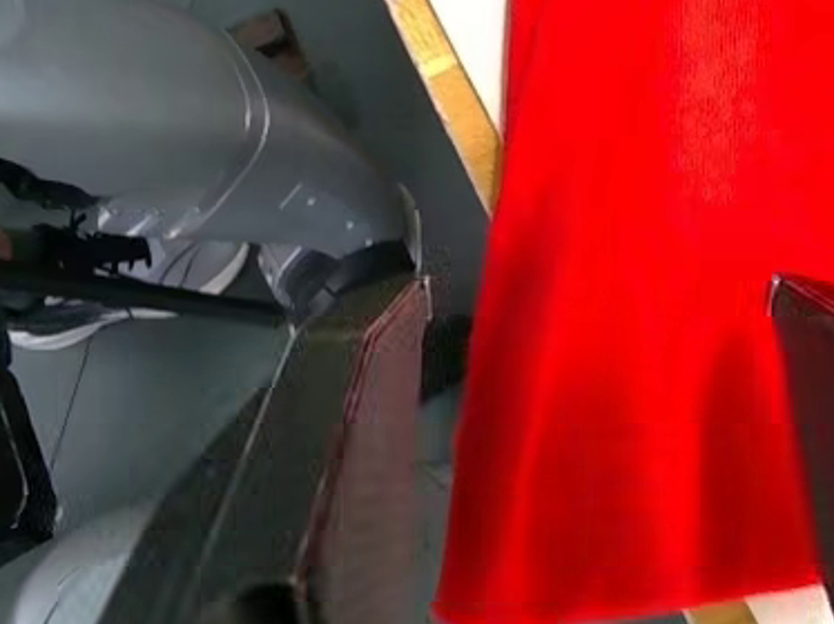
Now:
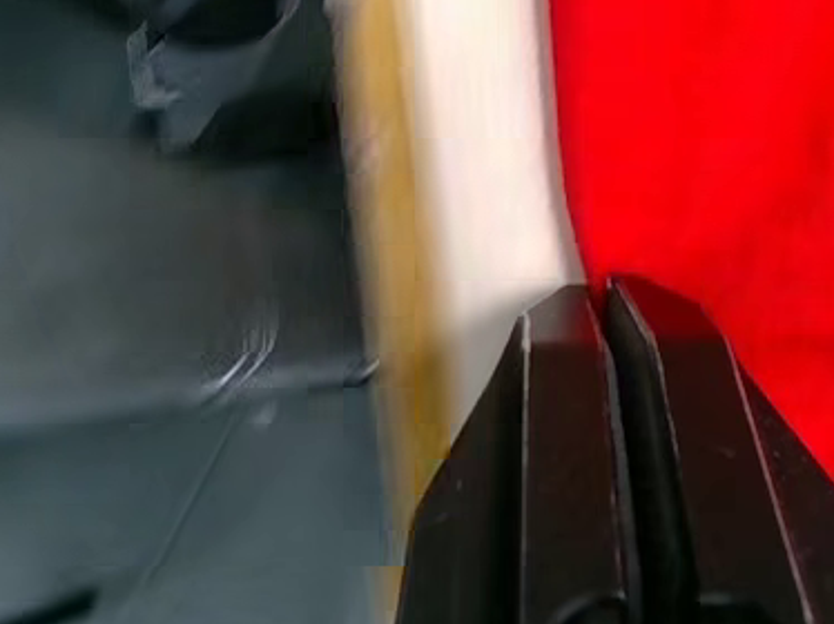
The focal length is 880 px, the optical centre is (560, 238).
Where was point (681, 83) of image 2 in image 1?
out of view
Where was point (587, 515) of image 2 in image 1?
on the gripper
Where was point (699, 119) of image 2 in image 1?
out of view
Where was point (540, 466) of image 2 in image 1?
on the gripper
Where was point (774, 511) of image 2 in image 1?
on the gripper
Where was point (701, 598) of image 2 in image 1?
on the gripper
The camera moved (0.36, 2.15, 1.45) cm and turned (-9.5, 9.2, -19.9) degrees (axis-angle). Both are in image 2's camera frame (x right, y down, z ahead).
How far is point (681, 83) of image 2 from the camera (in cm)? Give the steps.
Same point in image 1: out of view, so can't triangulate
Depth by eye ≈ 10.2 cm
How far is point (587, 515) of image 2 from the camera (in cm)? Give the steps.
Same point in image 1: it moves with the camera, so can't triangulate
Depth by eye ≈ 6.0 cm
